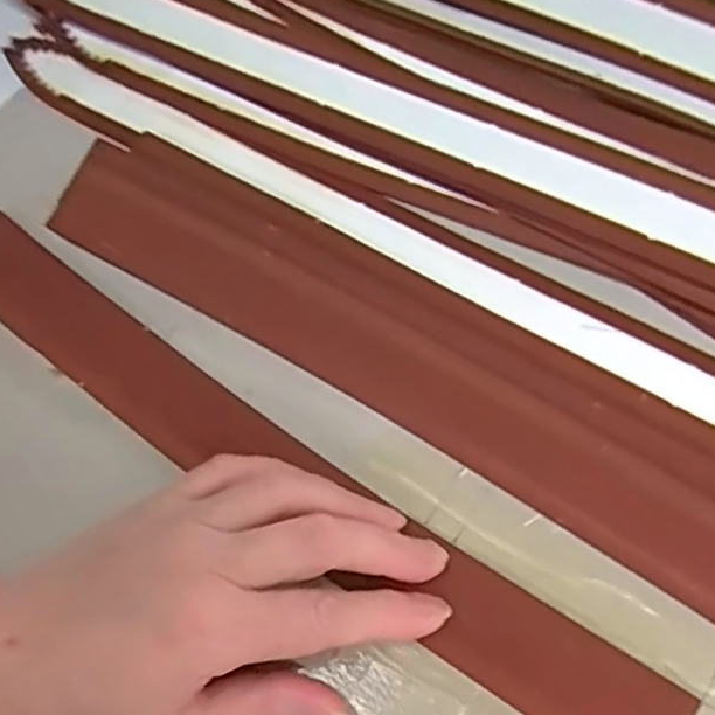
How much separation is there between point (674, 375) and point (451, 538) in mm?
111

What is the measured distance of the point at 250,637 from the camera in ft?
0.78

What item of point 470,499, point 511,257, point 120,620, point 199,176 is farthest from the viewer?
point 199,176

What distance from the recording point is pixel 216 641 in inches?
9.32

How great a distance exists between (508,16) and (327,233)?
14.5 cm

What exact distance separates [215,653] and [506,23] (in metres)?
0.31

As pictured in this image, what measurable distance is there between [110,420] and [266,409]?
65 millimetres

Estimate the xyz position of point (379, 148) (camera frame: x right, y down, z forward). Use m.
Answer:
(0.010, -0.094, 0.354)

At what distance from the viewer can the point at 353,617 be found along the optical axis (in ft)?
0.81

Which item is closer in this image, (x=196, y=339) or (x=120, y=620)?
(x=120, y=620)

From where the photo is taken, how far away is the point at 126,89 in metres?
0.40

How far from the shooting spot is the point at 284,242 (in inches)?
13.11

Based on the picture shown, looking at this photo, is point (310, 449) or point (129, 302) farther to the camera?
point (129, 302)

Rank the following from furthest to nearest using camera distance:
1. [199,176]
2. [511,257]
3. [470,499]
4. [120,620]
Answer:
1. [199,176]
2. [511,257]
3. [470,499]
4. [120,620]

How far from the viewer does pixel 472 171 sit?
33.2 centimetres

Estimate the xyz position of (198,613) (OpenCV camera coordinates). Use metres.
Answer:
(-0.049, 0.080, 0.238)

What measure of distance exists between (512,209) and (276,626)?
19.7 cm

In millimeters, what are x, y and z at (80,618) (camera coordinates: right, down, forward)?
(-85, 81, 237)

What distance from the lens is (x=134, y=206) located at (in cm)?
35.9

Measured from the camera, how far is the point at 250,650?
238 millimetres

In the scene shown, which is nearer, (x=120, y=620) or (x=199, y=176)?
(x=120, y=620)

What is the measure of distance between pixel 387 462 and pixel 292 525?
5.7 cm

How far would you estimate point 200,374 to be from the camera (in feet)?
1.06
